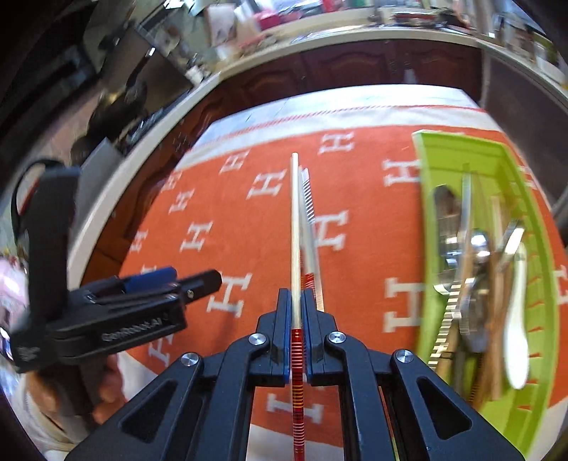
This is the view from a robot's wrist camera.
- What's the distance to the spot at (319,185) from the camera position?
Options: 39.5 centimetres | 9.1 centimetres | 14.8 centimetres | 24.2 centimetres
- 24.2 centimetres
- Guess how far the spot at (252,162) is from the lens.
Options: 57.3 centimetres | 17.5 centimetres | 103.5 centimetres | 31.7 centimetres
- 31.7 centimetres
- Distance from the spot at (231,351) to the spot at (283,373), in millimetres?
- 20 millimetres
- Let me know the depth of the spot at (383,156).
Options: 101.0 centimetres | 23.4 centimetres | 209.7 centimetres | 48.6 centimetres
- 23.4 centimetres
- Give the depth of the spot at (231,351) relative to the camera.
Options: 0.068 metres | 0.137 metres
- 0.068 metres
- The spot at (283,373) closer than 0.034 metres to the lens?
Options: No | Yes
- No
